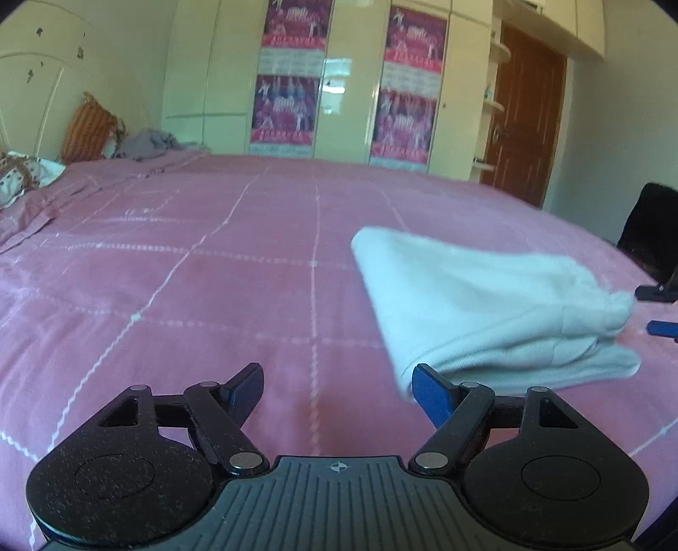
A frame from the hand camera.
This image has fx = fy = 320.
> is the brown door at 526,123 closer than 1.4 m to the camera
No.
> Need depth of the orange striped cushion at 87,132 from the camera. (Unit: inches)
Around 29.4 in.
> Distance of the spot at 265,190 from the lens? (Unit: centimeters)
Around 71.1 cm.
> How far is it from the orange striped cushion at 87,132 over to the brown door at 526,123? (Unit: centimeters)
Around 321.7 cm.
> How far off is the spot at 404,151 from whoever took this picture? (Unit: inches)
Around 76.7 in.
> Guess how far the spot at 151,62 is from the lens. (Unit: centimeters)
Around 123.4 cm.
